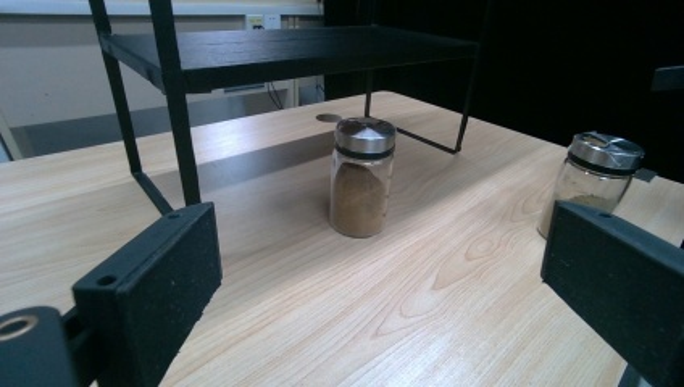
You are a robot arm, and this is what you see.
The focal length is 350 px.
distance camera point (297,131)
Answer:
The distance between the lens and point (297,131) is 0.766 meters.
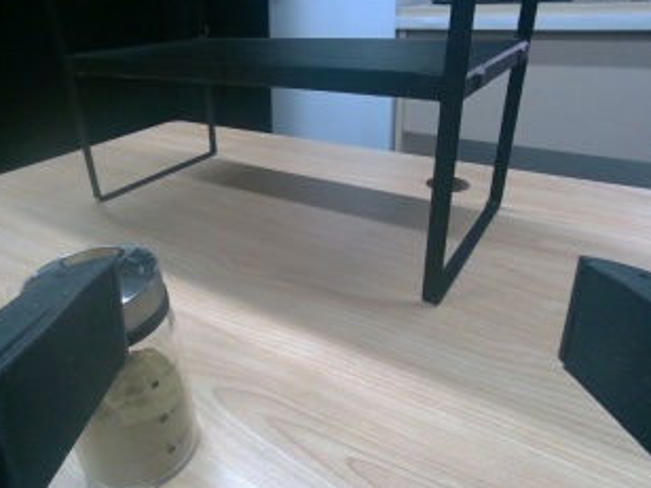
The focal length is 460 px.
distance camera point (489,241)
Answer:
The distance between the lens and point (489,241) is 0.546 meters.
